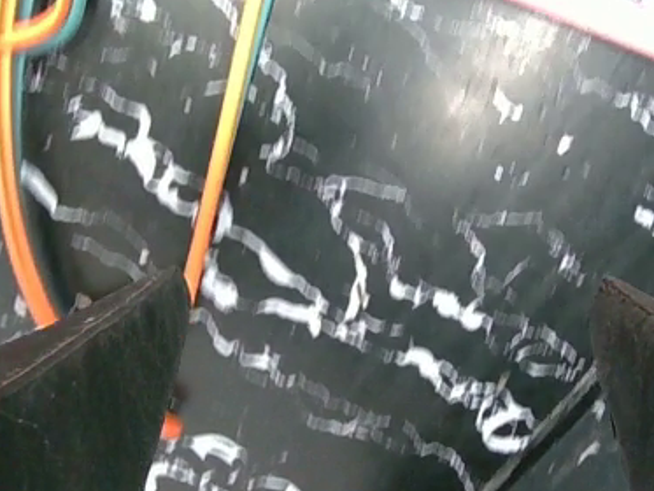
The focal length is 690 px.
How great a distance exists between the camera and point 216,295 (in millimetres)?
339

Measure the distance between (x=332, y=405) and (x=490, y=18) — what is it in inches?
8.15

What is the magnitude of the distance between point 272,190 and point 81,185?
0.085 meters

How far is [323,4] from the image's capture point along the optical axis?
292 millimetres

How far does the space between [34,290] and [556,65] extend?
0.253 meters

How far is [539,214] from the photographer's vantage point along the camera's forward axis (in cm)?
32.9

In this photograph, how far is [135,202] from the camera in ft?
1.054

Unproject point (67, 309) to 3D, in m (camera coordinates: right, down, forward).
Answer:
(-0.121, 0.030, 0.338)

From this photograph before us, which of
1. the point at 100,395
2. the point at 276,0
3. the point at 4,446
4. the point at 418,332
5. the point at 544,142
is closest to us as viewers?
the point at 4,446

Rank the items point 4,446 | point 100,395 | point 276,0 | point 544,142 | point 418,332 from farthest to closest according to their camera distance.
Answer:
1. point 418,332
2. point 544,142
3. point 276,0
4. point 100,395
5. point 4,446

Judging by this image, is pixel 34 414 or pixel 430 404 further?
pixel 430 404

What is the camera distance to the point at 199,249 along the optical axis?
32.4cm

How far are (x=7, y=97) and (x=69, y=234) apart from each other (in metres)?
0.070

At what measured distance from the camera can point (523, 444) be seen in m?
0.376

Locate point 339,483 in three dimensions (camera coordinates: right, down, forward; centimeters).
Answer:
(0.7, 12.7, 37.9)

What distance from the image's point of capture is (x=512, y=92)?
0.307 metres

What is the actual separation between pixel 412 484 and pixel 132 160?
0.740 feet

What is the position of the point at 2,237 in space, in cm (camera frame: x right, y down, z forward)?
(-14.6, -0.4, 32.5)

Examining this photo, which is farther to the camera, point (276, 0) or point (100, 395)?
point (276, 0)

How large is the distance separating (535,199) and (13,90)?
9.28 inches

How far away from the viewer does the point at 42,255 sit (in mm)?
329

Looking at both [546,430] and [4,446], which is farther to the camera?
[546,430]

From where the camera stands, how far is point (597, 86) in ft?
1.008
